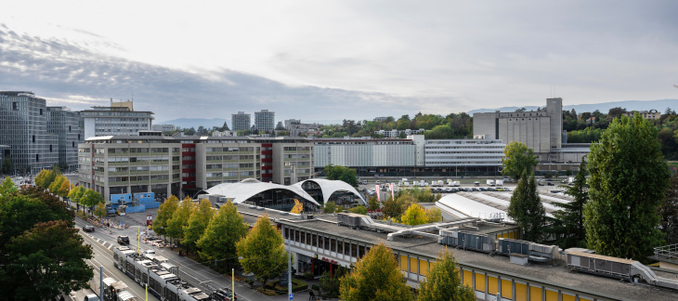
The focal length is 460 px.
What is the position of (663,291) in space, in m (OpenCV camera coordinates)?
(16.99, 7.37, 23.92)

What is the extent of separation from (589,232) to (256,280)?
30602 millimetres

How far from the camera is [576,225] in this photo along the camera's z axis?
143ft

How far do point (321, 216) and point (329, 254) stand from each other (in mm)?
11806

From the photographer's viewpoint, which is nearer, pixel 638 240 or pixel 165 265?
pixel 638 240

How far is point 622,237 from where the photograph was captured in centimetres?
3189

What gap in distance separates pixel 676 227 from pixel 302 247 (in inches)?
1411

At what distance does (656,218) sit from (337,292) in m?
24.8

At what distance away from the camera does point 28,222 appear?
1775 inches

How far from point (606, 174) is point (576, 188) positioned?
1162 centimetres

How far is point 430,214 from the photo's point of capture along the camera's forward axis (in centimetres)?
6053

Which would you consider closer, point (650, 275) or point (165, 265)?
point (650, 275)

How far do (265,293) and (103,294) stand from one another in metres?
14.9

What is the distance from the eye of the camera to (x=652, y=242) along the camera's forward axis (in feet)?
103

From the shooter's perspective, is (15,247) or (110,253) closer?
(15,247)

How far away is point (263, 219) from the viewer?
142 ft

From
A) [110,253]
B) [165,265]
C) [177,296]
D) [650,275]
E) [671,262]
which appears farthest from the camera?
[110,253]

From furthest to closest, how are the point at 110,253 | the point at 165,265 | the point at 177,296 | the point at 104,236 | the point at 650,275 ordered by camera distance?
the point at 104,236 > the point at 110,253 > the point at 165,265 > the point at 177,296 > the point at 650,275

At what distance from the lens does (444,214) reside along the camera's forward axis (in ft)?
240

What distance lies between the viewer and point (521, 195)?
4478 cm

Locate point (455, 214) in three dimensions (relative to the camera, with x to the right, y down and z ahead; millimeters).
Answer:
(17824, 9729, 69875)

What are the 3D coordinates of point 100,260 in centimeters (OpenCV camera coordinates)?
(-2897, 1338, 5556)

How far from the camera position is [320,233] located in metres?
42.9
